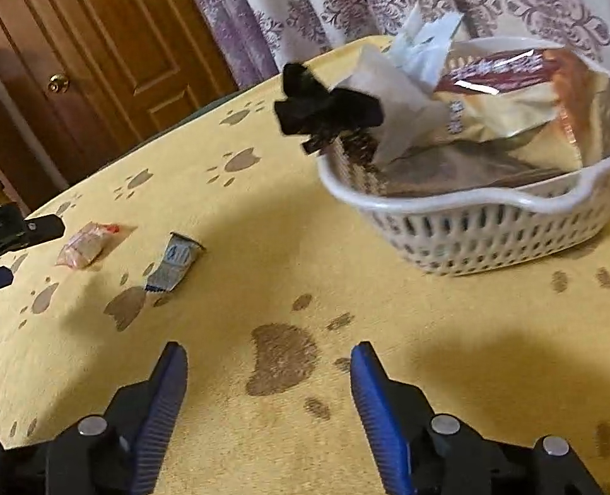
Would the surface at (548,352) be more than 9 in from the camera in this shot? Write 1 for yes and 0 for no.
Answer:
0
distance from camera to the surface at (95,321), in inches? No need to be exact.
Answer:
The camera is 10 in from the surface at (95,321).
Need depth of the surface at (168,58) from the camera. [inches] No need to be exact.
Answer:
Estimated at 46 in.
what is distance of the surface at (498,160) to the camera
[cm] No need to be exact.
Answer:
14 cm.
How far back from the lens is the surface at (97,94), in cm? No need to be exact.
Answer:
Roughly 115 cm from the viewpoint.
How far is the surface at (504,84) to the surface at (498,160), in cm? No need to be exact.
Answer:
They're about 4 cm apart.
